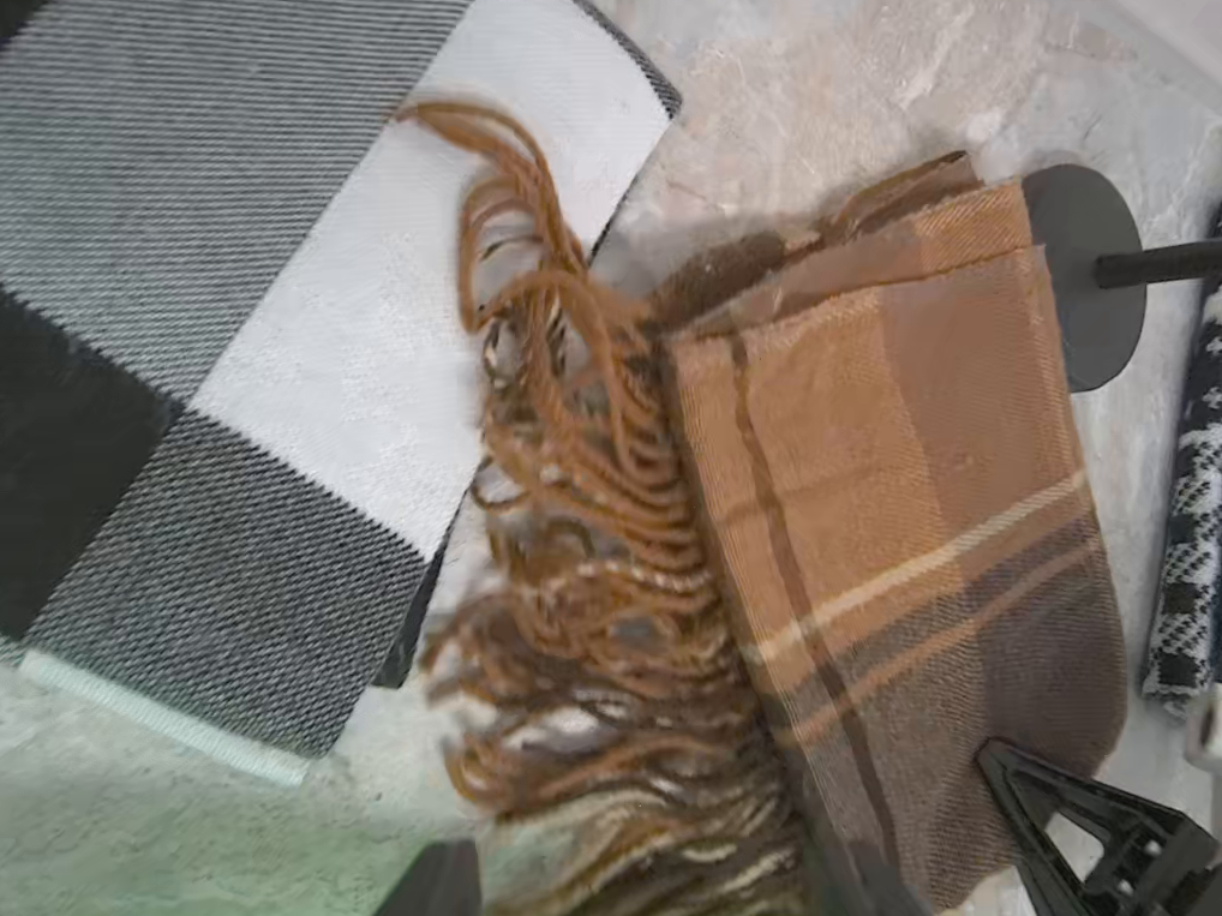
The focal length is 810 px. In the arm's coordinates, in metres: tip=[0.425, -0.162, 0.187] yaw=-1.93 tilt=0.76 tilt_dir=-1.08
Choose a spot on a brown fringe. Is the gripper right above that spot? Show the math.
Brown fringe: pixel (605, 630)
Where the gripper would land: (377, 624)
Gap right in the picture ≈ 0.077 m
Gap up in the picture ≈ -0.013 m
Picture right, in the arm's axes = (cos(yaw), sin(yaw)) = (cos(-1.93), sin(-1.93)) = (-0.352, -0.936)
Picture up, in the arm's axes = (-sin(yaw), cos(yaw)) = (0.936, -0.352)
Move = gap right * picture right + gap up * picture up = 0.077 * (-0.352, -0.936) + (-0.013) * (0.936, -0.352) = (-0.039, -0.067) m
New position = tip + move = (0.425, -0.162) + (-0.039, -0.067) = (0.386, -0.229) m
Length of the move = sqrt((-0.039)^2 + (-0.067)^2) = 0.078 m
Lined up (within 0.02 m)? 0.078 >= 0.02, so no
